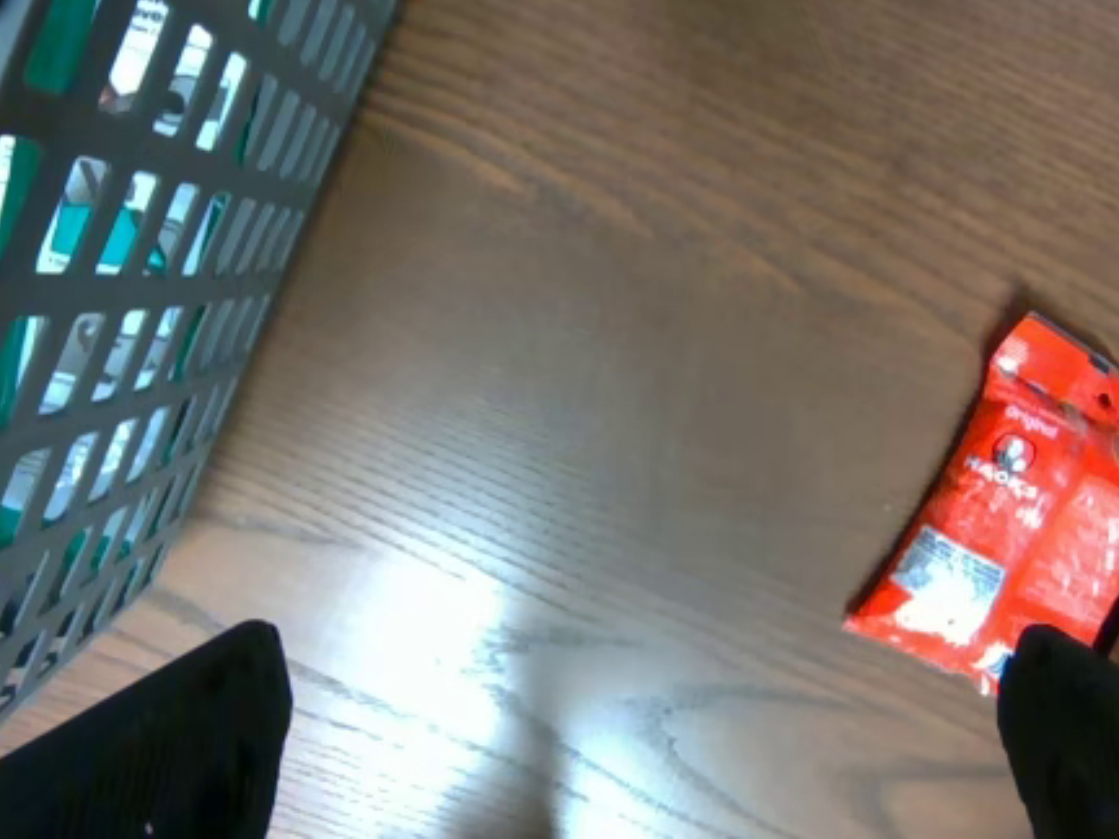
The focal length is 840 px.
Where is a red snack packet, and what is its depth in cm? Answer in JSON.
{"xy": [1078, 454], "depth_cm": 37.3}
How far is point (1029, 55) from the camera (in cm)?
39.2
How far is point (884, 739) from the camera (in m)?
0.415
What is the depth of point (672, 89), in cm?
38.7
